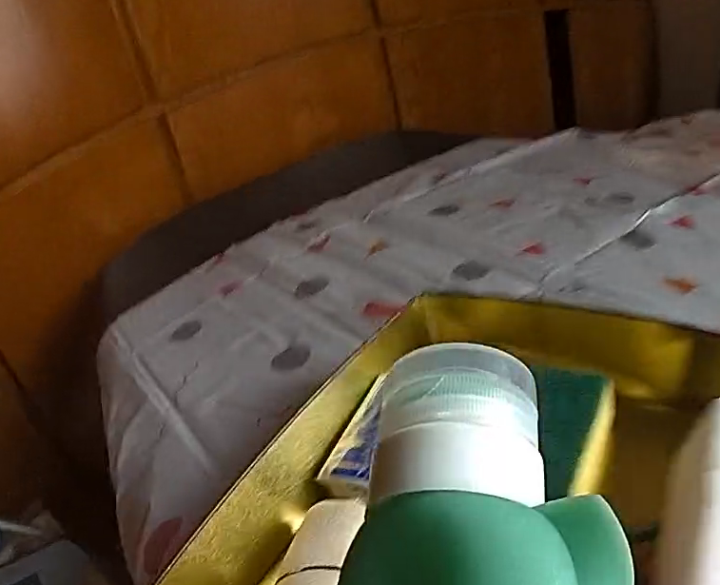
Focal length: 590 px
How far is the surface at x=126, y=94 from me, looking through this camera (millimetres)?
Close to 801mm.

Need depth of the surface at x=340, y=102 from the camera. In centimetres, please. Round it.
The camera is 98cm from the surface at x=340, y=102.

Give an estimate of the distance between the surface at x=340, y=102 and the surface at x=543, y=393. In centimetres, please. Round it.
Looks like 82cm.

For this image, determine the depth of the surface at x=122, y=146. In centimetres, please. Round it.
Roughly 82cm from the viewpoint.

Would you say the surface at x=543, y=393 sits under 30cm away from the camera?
yes

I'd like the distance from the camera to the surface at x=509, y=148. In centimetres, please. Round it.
It's roughly 71cm from the lens.

